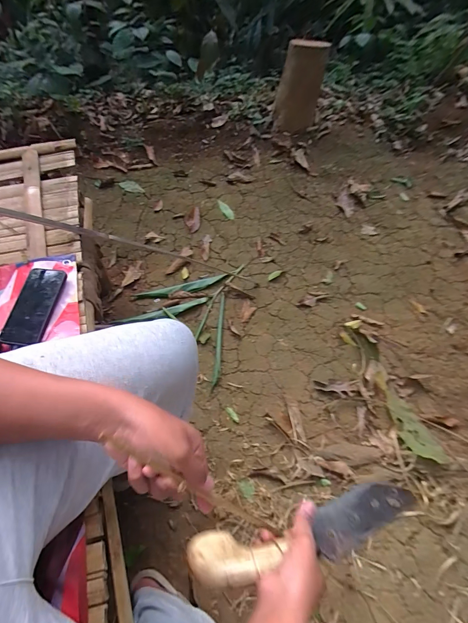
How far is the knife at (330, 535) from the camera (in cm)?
47.4
